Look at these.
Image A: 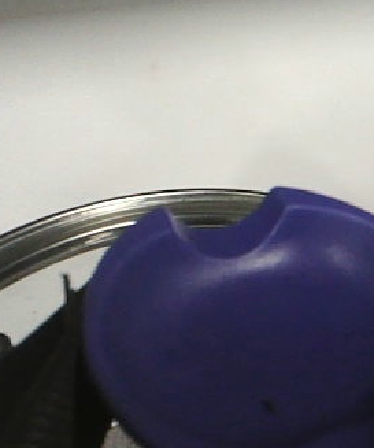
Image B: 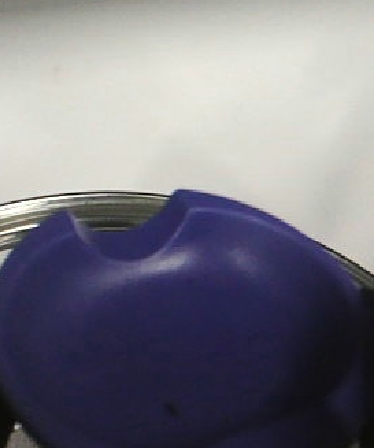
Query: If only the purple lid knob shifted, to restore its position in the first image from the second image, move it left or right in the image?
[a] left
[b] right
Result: [b]
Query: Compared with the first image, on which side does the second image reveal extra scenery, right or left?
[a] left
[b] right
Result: [b]
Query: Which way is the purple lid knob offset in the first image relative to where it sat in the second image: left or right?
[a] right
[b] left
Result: [a]
